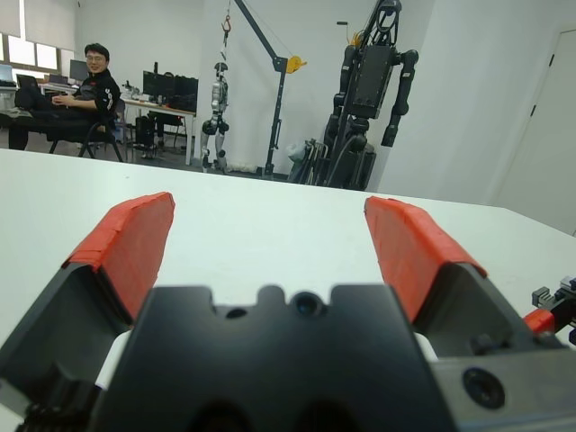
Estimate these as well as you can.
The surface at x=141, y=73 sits 357.4 centimetres from the camera.
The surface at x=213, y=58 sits 309.2 centimetres from the camera.
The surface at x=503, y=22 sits 257.1 centimetres from the camera.
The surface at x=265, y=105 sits 331.3 centimetres from the camera.
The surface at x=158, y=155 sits 371.9 centimetres from the camera.
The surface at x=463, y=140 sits 300.9 centimetres from the camera.
